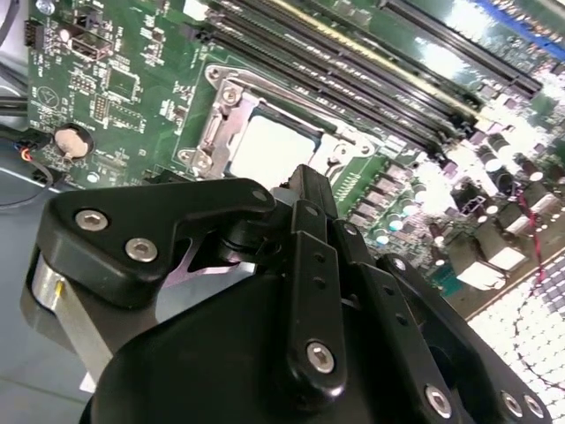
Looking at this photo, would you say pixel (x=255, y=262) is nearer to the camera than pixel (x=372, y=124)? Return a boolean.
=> true
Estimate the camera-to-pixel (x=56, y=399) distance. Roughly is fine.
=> about 16cm
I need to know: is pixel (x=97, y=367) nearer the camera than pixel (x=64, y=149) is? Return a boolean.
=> true
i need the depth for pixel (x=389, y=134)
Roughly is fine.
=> about 20cm
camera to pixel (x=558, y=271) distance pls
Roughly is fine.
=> about 20cm
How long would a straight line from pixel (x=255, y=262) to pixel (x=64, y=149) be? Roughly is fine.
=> about 17cm
